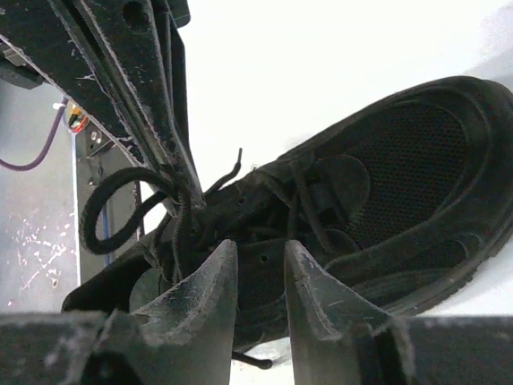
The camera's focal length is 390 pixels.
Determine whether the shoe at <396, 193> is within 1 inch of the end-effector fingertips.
No.

